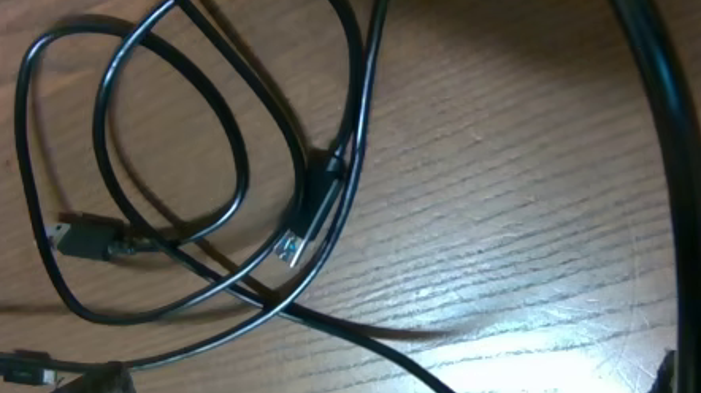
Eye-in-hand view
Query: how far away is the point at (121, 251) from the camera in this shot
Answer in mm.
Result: approximately 225 mm
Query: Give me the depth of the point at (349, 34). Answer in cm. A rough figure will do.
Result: approximately 18 cm
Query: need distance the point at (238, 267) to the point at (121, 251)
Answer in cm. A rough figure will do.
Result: approximately 6 cm
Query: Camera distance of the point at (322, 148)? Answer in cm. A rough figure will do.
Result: approximately 19 cm
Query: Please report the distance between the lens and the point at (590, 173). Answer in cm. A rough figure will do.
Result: approximately 17 cm
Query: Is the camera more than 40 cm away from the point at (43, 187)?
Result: no
